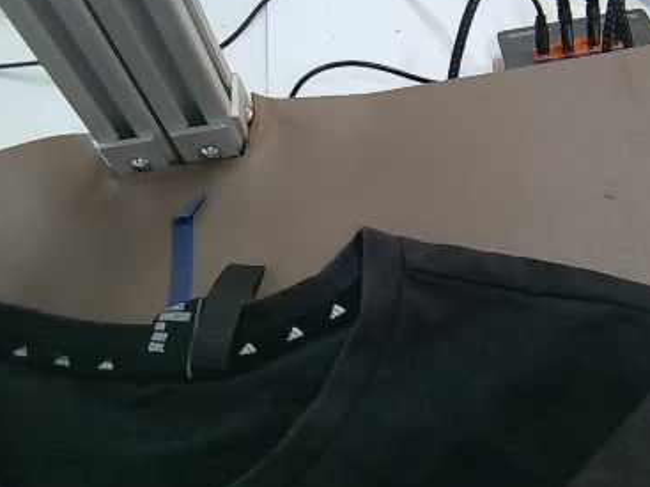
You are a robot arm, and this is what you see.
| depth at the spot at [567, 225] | 33cm. |
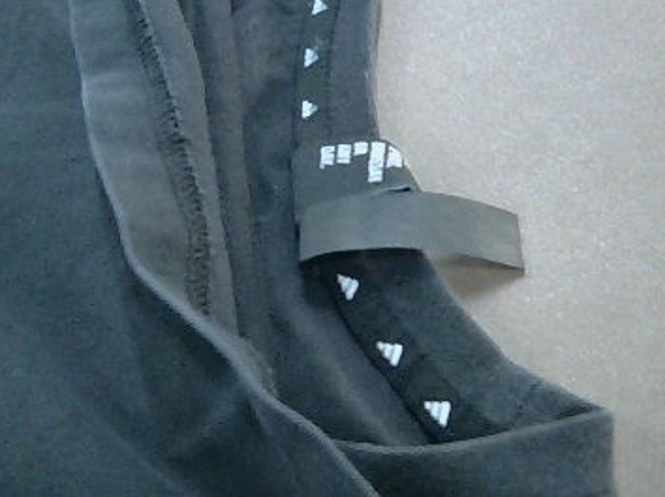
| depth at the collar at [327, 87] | 24cm. |
